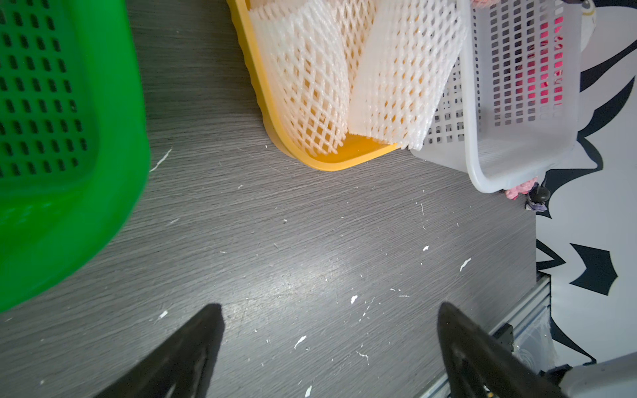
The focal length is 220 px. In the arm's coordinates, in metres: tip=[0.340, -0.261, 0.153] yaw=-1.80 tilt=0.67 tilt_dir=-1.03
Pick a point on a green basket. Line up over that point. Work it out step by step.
Green basket: at (74, 141)
Where the gripper would land: (255, 245)
Gap right in the picture ≈ -0.117 m
Gap up in the picture ≈ 0.079 m
Picture right, in the arm's axes = (cos(yaw), sin(yaw)) = (cos(-1.80), sin(-1.80)) = (-0.227, -0.974)
Picture up, in the arm's axes = (-sin(yaw), cos(yaw)) = (0.974, -0.227)
Move = gap right × picture right + gap up × picture up = -0.117 × (-0.227, -0.974) + 0.079 × (0.974, -0.227) = (0.104, 0.096) m
Goal = tip + move = (0.340, -0.261) + (0.104, 0.096) = (0.444, -0.165) m
Distance to move = √(0.104² + 0.096²) = 0.142 m
Already lined up (within 0.02 m)? 0.142 ≥ 0.02, so no
